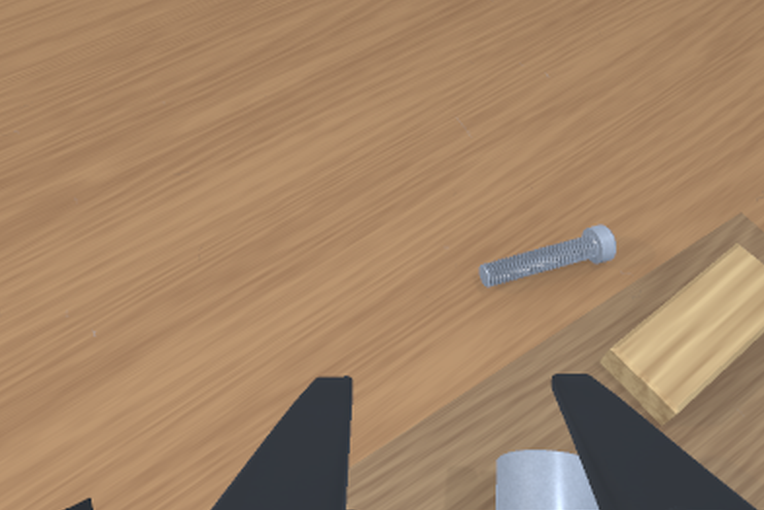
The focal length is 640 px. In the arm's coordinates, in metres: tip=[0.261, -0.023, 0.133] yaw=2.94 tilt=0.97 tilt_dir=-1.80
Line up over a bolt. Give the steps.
Bolt: at (551, 257)
Spot straight below the gripper: (423, 468)
Error right in the image: about 0.045 m
Error up in the image: about 0.063 m
Image right, in the arm's axes = (cos(yaw), sin(yaw)) = (cos(2.94), sin(2.94)) = (-0.980, 0.200)
Image up, in the arm's axes = (-sin(yaw), cos(yaw)) = (-0.200, -0.980)
Move = error right * image right + error up * image up = 0.045 * (-0.980, 0.200) + 0.063 * (-0.200, -0.980) = (-0.057, -0.053) m
Target = tip + move = (0.261, -0.023) + (-0.057, -0.053) = (0.204, -0.076) m
Distance to move = sqrt((-0.057)^2 + (-0.053)^2) = 0.078 m
Already lined up (within 0.02 m)? 0.078 >= 0.02, so no
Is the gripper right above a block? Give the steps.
Block: at (698, 331)
Spot straight below the gripper: (423, 468)
Error right in the image: about 0.084 m
Error up in the image: about 0.035 m
Image right, in the arm's axes = (cos(yaw), sin(yaw)) = (cos(2.94), sin(2.94)) = (-0.980, 0.200)
Image up, in the arm's axes = (-sin(yaw), cos(yaw)) = (-0.200, -0.980)
Move = error right * image right + error up * image up = 0.084 * (-0.980, 0.200) + 0.035 * (-0.200, -0.980) = (-0.089, -0.018) m
Target = tip + move = (0.261, -0.023) + (-0.089, -0.018) = (0.172, -0.041) m
Distance to move = sqrt((-0.089)^2 + (-0.018)^2) = 0.091 m
Lined up (within 0.02 m)? 0.091 >= 0.02, so no
